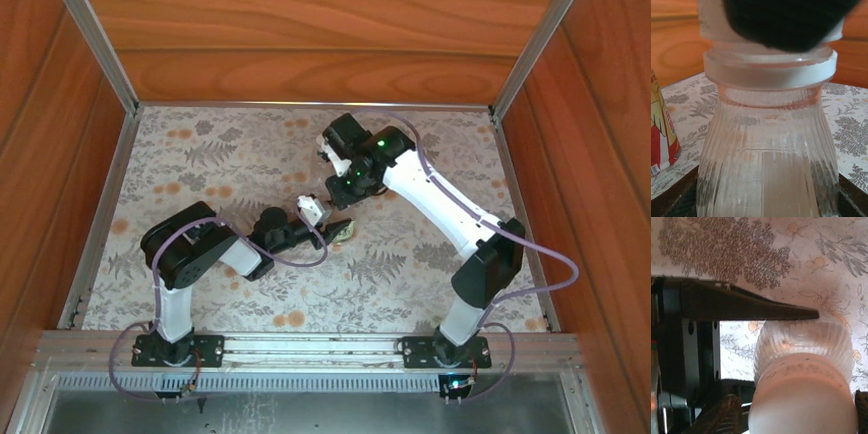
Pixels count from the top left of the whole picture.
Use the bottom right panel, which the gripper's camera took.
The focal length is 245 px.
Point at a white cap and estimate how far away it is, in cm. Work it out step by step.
Location: (801, 412)
Endpoints: (749, 412), (856, 412)
Span in the image = 856 − 749 = 107 px
Actual span ≈ 3.8 cm
Depth = focal length × actual span / span in the image = 245 × 3.8 / 107 = 8.7 cm
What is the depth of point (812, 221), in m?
0.267
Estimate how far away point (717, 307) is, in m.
0.128
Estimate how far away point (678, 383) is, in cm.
13.0
